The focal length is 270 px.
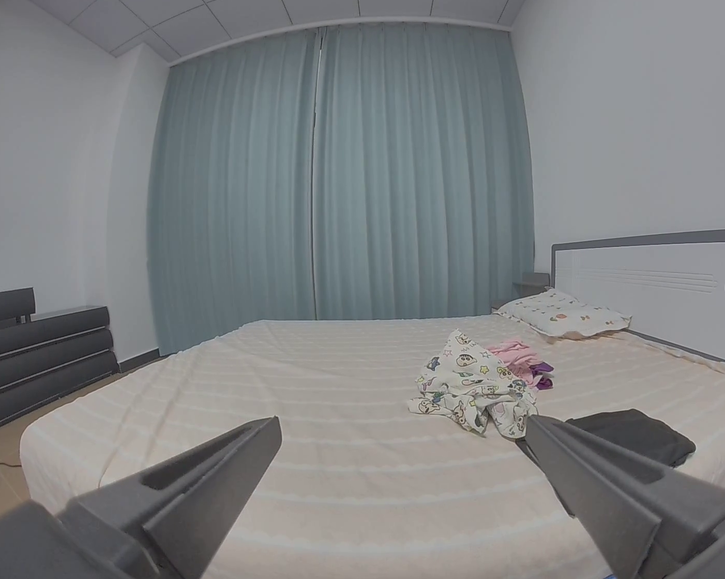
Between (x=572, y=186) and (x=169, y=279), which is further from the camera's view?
(x=169, y=279)

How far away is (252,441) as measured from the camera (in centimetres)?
8.2

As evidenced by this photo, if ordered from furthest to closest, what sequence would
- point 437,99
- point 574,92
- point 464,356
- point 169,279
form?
point 169,279, point 437,99, point 574,92, point 464,356

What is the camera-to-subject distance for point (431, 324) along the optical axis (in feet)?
4.82

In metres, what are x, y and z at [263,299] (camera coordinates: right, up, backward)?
(-0.764, -0.076, -2.050)

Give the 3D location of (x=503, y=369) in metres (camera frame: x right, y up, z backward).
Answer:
(0.362, -0.210, -0.619)

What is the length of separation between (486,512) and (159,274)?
2764 mm

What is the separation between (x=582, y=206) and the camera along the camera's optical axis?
46.95 inches

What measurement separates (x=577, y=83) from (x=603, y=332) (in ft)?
4.73

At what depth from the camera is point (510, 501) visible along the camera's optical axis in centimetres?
28.5

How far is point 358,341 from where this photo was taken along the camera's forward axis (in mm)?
1206

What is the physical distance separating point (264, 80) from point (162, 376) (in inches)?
91.97

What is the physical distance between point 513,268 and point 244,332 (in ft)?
6.18

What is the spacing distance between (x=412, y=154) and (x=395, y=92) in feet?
1.82

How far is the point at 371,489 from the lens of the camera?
14.08 inches

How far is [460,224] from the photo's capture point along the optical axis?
6.064 ft

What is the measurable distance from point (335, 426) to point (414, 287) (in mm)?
1480

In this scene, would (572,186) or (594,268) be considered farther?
(572,186)

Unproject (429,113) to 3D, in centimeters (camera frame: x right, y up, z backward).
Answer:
(48.1, 135.5, -178.6)

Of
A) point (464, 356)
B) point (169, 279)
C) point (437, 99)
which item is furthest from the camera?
point (169, 279)

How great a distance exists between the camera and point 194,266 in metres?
2.09

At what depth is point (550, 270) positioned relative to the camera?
155.5 centimetres
